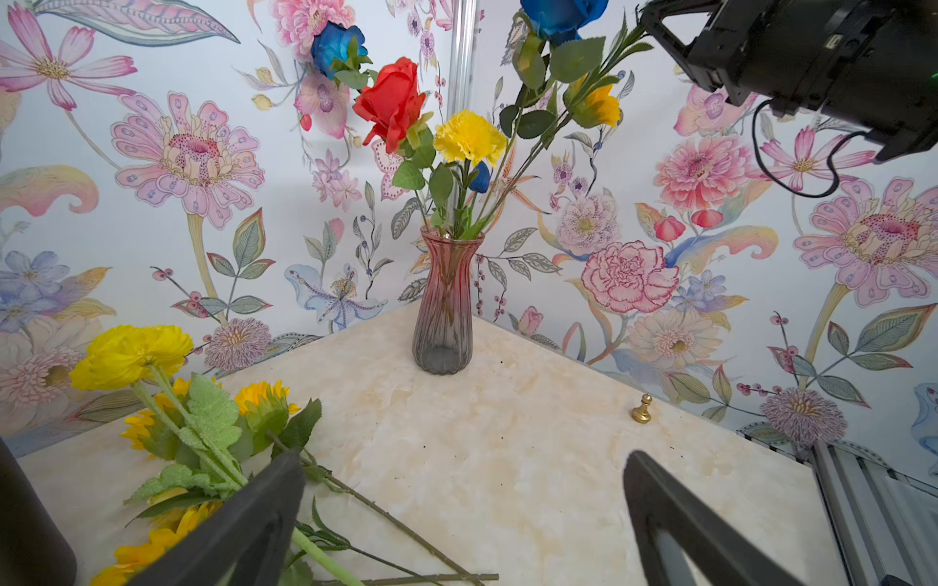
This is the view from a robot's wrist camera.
<question>How far is the yellow pompom flower located at (467,139) displaced vertically from the end effector's aim, in the end effector frame? Give it in centimeters. Don't use digits.</question>
<answer>up by six centimetres</answer>
<question>In image terms, is the vase located at (444,320) left of the end effector?</question>
<answer>yep</answer>
<question>How far away along the pointing direction is the yellow pompom flower located at (467,139) from the gripper fingertips? Give it in centimeters. Don't use digits.</question>
<answer>thirty centimetres</answer>
